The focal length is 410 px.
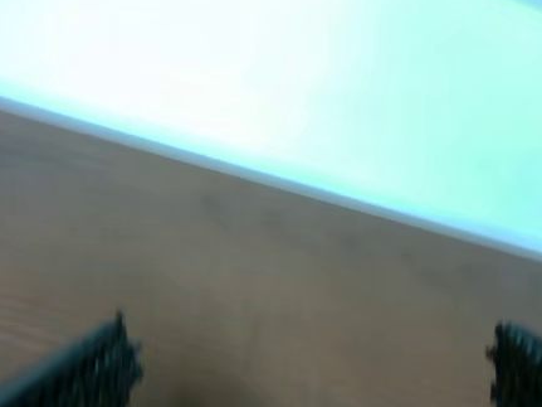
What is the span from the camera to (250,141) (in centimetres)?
62.2

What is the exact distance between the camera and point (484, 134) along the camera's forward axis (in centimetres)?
58.2

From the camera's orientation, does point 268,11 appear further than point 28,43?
No

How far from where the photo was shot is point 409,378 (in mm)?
409

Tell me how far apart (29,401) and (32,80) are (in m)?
0.645

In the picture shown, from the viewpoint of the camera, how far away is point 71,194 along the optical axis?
1.668 ft

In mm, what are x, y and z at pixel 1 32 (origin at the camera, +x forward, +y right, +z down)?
(578, -349, -224)

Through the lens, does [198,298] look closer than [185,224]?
Yes

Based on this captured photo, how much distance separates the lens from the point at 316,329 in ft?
1.420

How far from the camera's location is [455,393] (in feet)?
1.336

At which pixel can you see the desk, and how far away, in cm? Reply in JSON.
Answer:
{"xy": [294, 287], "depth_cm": 47.7}

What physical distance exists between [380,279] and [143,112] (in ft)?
1.340

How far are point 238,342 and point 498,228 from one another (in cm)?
51.4

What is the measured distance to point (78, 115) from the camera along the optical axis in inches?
24.72

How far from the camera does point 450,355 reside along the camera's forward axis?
17.72 inches

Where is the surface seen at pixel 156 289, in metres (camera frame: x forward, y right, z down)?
(0.426, -0.113, 0.085)

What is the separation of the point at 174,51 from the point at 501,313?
577 mm

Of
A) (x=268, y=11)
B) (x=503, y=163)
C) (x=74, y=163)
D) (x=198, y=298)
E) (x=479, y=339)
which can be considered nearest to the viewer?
(x=198, y=298)
